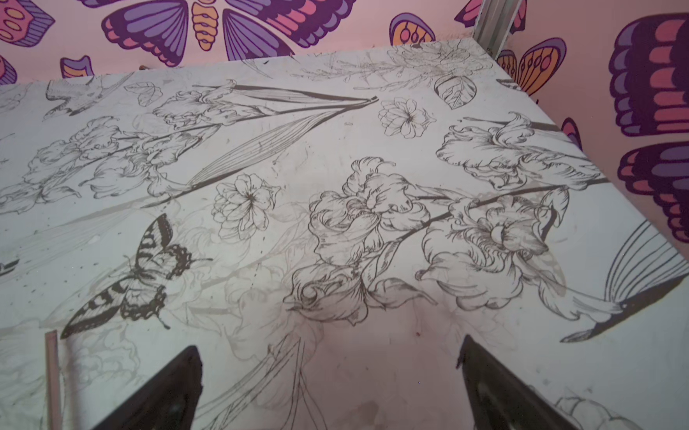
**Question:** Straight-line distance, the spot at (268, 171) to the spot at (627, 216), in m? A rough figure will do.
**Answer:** 0.28

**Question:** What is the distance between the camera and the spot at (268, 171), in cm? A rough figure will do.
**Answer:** 23

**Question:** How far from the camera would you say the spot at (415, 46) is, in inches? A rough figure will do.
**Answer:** 14

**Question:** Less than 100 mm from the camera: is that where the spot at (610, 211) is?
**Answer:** No

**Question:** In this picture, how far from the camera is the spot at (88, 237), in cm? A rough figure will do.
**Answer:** 19

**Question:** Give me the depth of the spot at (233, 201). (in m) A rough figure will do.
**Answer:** 0.21

